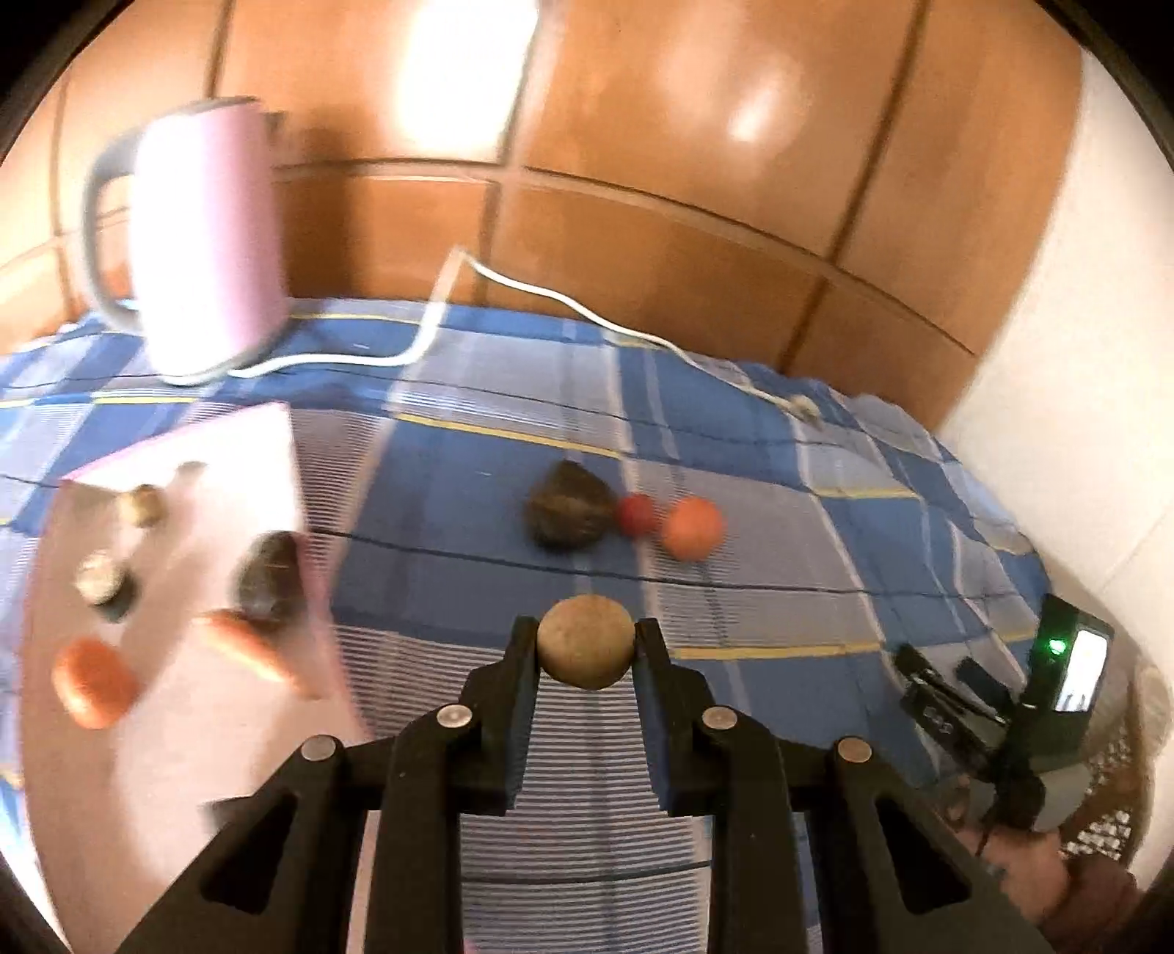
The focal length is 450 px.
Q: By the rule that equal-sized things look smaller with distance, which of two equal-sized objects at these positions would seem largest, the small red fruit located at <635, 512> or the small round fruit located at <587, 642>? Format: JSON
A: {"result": "the small round fruit"}
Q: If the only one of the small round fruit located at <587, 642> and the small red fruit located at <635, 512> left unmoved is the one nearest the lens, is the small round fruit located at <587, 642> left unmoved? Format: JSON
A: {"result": "yes"}
